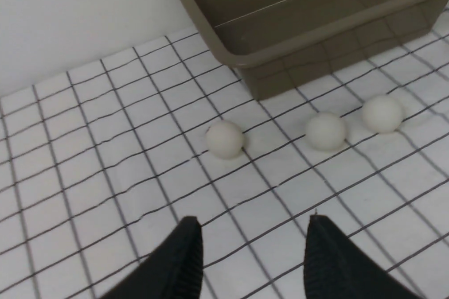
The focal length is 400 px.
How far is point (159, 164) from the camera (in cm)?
42.9
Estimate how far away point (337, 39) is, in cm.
41.5
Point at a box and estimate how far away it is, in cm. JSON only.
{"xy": [287, 30], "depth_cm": 53.3}
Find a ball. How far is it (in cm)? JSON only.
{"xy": [326, 127], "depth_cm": 38.8}
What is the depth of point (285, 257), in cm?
34.7
